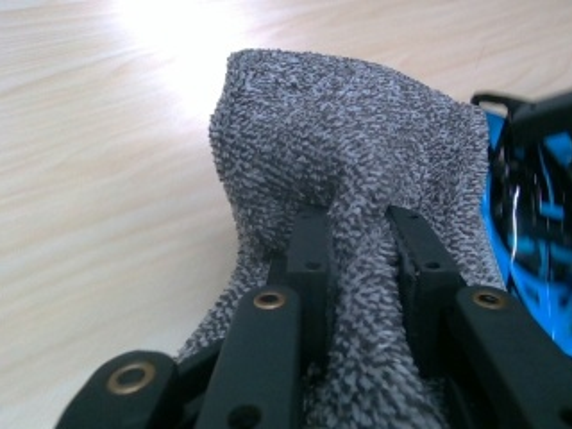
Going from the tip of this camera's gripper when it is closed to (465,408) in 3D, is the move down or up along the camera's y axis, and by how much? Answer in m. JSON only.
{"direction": "down", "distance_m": 0.024}

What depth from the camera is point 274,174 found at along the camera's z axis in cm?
9.3

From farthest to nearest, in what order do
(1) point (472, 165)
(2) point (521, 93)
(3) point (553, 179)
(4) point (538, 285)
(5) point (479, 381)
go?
(2) point (521, 93)
(3) point (553, 179)
(4) point (538, 285)
(1) point (472, 165)
(5) point (479, 381)

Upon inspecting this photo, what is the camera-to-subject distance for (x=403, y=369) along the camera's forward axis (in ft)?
0.210

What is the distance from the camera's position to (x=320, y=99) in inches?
3.92

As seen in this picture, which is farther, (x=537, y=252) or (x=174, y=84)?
(x=174, y=84)

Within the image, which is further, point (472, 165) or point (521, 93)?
point (521, 93)

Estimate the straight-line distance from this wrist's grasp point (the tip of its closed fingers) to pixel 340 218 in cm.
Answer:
3.1

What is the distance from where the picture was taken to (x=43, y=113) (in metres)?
0.226

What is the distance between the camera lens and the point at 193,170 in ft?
0.689

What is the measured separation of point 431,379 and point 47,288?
0.157 m

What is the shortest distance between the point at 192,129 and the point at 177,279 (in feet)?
0.311

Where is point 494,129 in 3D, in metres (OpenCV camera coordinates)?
(0.117, -0.048, 0.209)

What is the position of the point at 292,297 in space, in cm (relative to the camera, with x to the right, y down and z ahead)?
(0.1, 1.4, 6.5)

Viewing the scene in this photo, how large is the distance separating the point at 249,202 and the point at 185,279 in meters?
0.090

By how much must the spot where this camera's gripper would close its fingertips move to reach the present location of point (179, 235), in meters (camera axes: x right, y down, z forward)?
(-0.069, 0.002, 0.074)

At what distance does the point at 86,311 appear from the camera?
0.162 m

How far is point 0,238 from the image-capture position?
0.179 meters

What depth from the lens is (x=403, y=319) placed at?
0.237 feet

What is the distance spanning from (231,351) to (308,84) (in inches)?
2.86

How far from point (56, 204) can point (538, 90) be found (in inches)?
13.14

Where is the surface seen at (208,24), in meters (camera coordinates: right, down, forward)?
(-0.058, -0.143, 0.296)

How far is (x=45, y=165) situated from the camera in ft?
0.669

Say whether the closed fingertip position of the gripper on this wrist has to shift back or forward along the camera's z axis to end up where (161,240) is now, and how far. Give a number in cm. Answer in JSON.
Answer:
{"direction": "forward", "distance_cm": 7.2}

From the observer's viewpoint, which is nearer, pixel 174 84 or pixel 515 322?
pixel 515 322

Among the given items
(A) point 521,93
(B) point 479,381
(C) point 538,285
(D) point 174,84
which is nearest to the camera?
(B) point 479,381

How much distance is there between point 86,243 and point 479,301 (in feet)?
0.551
